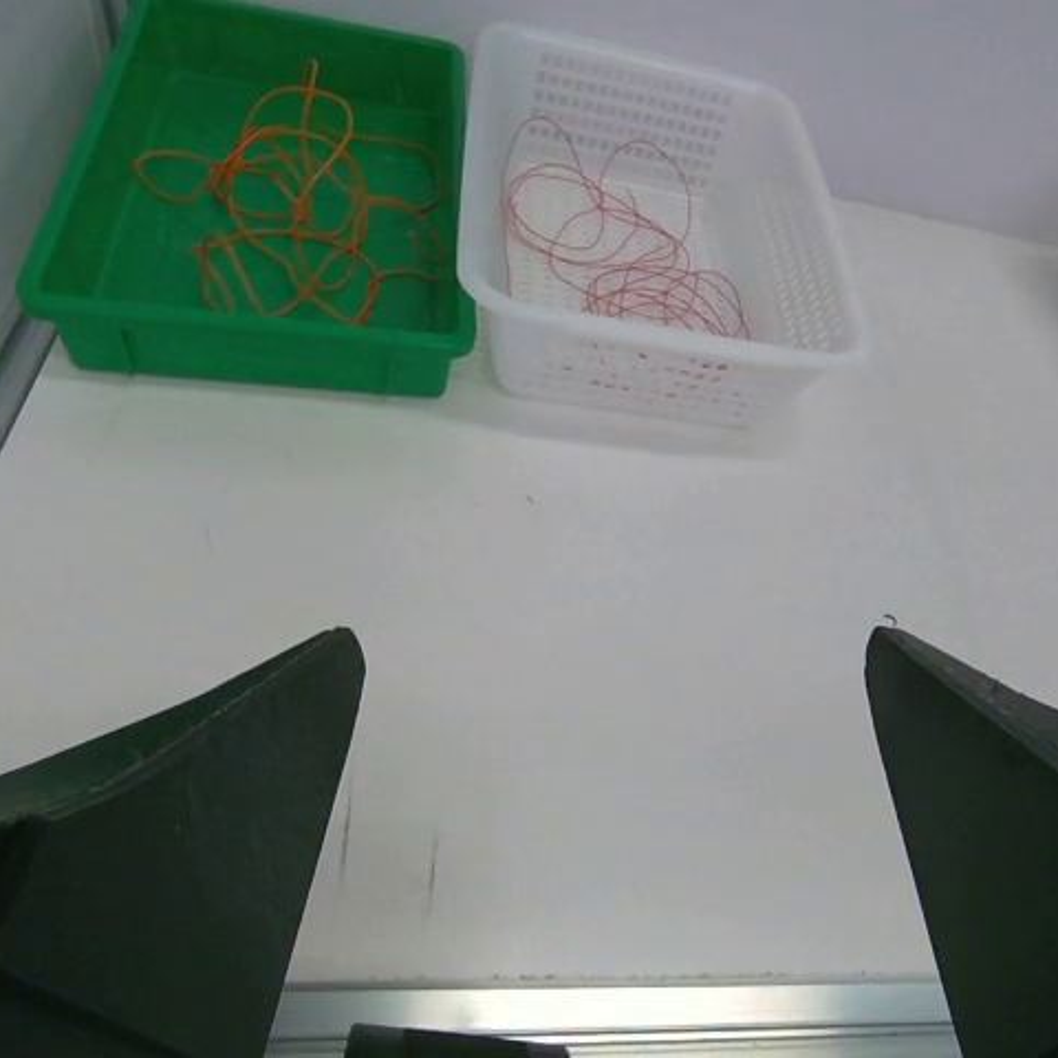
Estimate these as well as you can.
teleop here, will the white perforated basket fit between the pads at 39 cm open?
Yes.
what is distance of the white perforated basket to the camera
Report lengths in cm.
Around 53.1 cm.
